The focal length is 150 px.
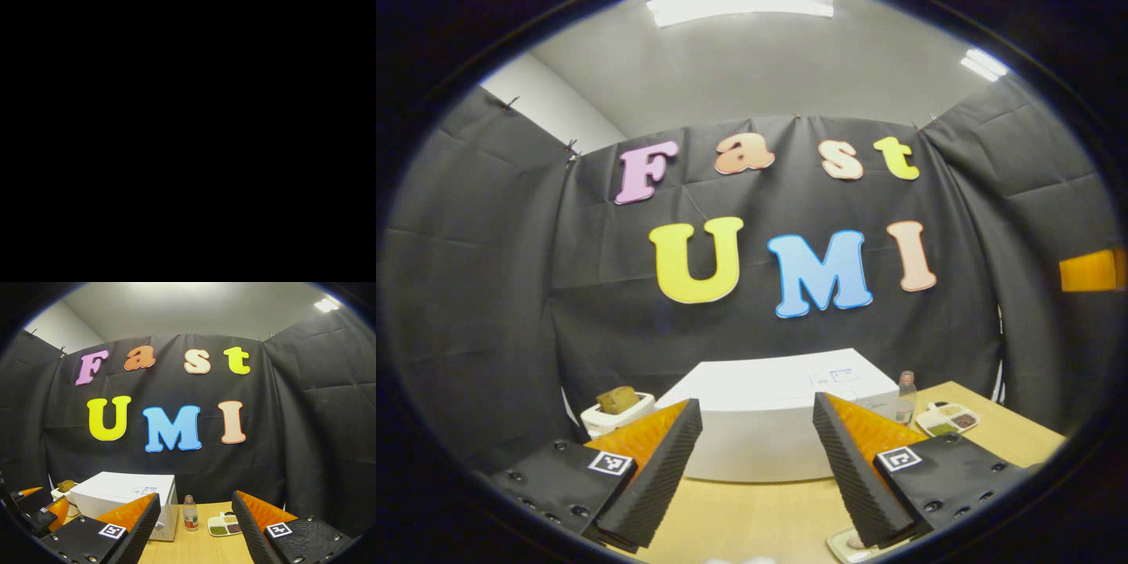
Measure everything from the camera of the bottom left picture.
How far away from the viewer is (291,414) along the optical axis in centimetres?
70.3

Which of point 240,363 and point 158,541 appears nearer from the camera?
point 158,541

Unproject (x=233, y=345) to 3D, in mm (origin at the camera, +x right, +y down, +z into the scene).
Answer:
(342, -702, 954)

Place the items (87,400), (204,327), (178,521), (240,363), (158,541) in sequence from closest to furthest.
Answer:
(158,541)
(178,521)
(87,400)
(240,363)
(204,327)

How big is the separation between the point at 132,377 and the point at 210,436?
0.66 m

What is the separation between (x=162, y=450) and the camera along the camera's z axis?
0.84 metres

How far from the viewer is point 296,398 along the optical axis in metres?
0.67

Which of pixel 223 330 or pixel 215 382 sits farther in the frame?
pixel 223 330

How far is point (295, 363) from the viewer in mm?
648

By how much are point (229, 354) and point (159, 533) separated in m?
1.24

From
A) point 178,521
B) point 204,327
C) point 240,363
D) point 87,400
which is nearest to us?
point 178,521

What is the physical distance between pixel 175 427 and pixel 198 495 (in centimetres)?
51.1

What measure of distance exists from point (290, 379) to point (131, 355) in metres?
1.08

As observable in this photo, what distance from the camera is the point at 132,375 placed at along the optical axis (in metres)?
0.86

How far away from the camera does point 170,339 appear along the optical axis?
3.036 feet

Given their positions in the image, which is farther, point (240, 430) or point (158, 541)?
point (240, 430)

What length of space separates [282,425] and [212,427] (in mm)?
458

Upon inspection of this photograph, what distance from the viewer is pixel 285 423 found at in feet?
2.41

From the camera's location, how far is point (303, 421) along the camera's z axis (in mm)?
616

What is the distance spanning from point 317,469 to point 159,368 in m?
1.15

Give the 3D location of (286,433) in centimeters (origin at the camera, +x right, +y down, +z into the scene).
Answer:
(58.8, 6.2, 72.0)

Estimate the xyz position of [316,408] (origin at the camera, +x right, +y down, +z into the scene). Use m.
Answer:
(0.664, -0.103, 0.532)

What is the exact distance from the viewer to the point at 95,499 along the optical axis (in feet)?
1.18
